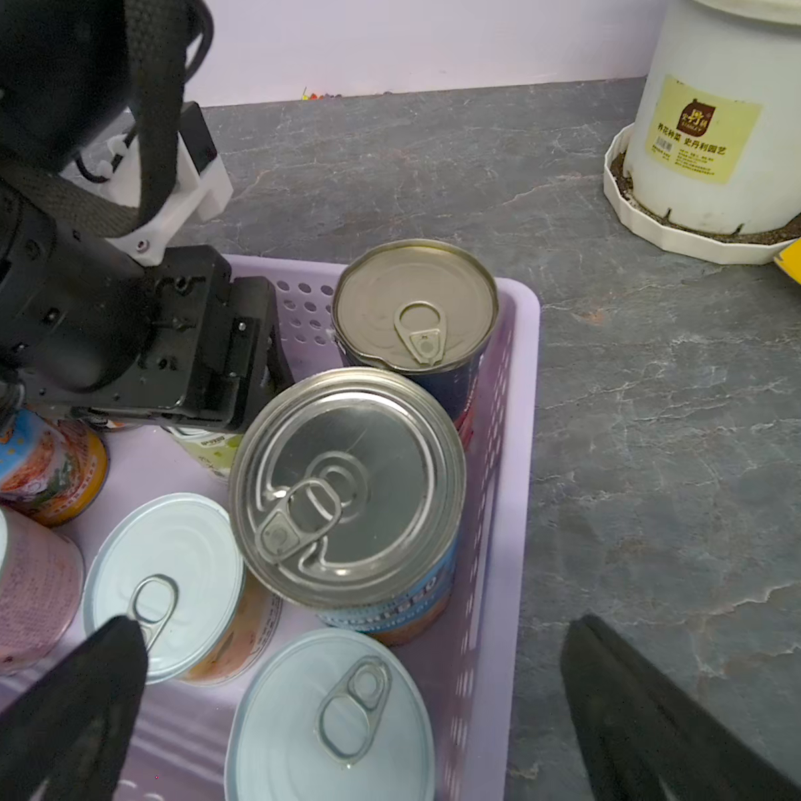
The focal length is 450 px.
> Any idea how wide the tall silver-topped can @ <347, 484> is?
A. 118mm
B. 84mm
B
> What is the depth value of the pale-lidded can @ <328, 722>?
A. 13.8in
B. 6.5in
B
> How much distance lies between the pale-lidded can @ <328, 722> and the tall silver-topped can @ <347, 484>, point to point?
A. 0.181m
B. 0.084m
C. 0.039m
B
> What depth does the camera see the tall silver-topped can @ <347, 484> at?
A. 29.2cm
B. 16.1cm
B
